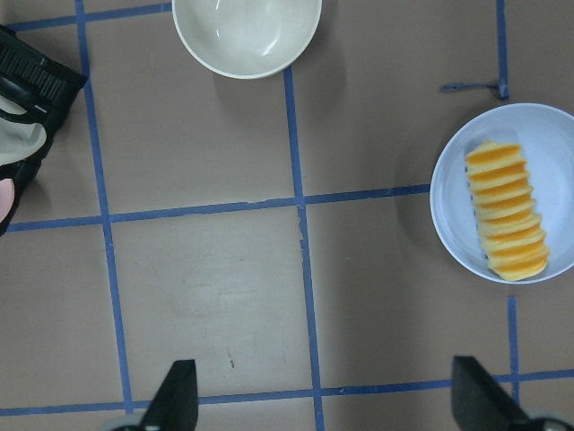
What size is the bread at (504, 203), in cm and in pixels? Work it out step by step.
Real size ≈ 15.3 cm
Edges: (488, 141), (523, 278)
Size in pixels = sqrt((523 - 488)^2 + (278 - 141)^2) = 141 px
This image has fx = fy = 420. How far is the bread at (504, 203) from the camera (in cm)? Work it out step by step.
Distance = focal length * real size / size in pixels = 420 * 15.3 / 141 = 45.6 cm
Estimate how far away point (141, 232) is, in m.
0.51
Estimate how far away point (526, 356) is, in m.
0.50
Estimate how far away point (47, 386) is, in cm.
52.9
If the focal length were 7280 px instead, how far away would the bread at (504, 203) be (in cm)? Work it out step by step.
Distance = focal length * real size / size in pixels = 7280 * 15.3 / 141 = 790.0 cm
